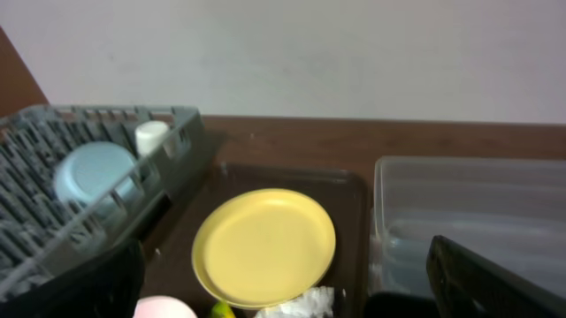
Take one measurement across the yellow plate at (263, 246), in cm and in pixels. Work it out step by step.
Physical span ≈ 18.1 cm
Edges: (197, 274), (330, 221)
Span in pixels = √((330 − 197)² + (274 − 221)²) = 143 px
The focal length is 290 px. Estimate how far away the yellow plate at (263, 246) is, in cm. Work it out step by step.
Distance from the camera = focal length × physical span ÷ span in pixels = 290 × 18.1 ÷ 143 = 36.7 cm
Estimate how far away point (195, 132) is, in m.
0.535
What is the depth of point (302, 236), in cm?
38.3
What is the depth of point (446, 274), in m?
0.081
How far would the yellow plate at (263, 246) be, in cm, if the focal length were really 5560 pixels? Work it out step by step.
Distance from the camera = focal length × physical span ÷ span in pixels = 5560 × 18.1 ÷ 143 = 703.7 cm
